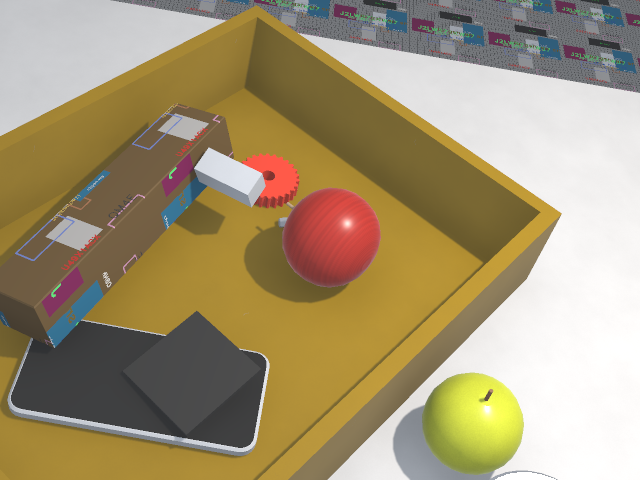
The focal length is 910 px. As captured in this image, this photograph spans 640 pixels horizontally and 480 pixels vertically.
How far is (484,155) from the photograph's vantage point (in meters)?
0.78

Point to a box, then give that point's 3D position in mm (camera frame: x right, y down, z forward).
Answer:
[108,225], at (-137, -9, 587)

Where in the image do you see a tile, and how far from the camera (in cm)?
(192, 372), 57.0 cm

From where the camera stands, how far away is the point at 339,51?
843mm

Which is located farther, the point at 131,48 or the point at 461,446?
the point at 131,48

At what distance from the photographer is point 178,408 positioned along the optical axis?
556 millimetres

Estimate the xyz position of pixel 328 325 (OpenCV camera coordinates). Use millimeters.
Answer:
(6, 60, 634)

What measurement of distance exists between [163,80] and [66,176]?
10.2cm

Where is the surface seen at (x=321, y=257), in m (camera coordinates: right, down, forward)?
(0.001, 0.012, 0.608)

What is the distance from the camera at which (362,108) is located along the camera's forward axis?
27.75 inches

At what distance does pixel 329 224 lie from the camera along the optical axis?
60.6 centimetres

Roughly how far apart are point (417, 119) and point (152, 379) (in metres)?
0.28

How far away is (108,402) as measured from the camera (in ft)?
1.83

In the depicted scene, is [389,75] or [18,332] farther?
[389,75]

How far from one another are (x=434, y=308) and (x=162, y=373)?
206mm

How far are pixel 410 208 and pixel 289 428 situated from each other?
22.4 cm

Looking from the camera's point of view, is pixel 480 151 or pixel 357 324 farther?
pixel 480 151

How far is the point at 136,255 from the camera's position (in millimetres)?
615

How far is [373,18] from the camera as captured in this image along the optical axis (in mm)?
2166
